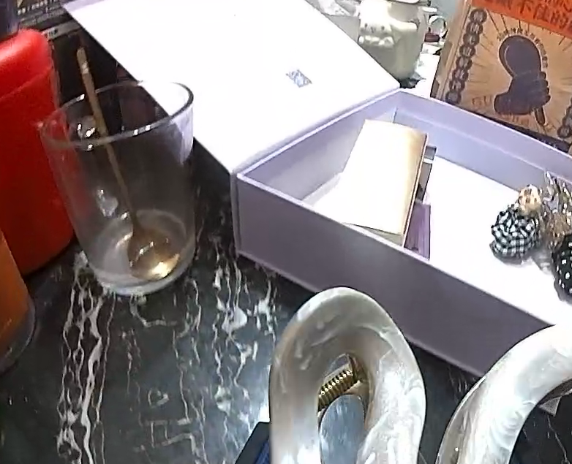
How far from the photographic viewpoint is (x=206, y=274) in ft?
0.94

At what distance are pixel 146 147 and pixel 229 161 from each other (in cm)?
6.8

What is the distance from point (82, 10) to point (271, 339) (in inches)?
11.38

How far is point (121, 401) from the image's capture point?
0.21 meters

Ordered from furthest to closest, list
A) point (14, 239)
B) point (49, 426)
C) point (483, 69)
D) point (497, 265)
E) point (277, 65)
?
point (483, 69) → point (277, 65) → point (497, 265) → point (14, 239) → point (49, 426)

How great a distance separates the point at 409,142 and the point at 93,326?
22.9cm

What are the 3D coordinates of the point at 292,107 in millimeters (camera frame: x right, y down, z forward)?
(2, -90, 319)

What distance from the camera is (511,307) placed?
0.19 meters

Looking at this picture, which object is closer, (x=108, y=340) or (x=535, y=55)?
(x=108, y=340)

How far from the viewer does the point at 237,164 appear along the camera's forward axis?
0.27 metres

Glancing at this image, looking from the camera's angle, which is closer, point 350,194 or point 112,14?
point 350,194

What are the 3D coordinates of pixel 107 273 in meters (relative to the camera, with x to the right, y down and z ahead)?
(-0.108, 0.021, 0.255)

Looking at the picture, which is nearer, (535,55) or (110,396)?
(110,396)

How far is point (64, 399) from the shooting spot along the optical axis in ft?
0.69

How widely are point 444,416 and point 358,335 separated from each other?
143 mm

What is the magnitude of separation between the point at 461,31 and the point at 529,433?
1.094 ft

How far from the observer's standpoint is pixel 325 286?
26.5cm

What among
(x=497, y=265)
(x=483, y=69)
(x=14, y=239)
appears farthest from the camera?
(x=483, y=69)

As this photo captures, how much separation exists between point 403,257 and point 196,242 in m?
0.15

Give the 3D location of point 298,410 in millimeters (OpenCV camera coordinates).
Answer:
(2, 37, 89)

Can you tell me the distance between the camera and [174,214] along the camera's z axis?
254mm

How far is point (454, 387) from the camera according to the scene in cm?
21.7

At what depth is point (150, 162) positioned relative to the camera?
0.22m
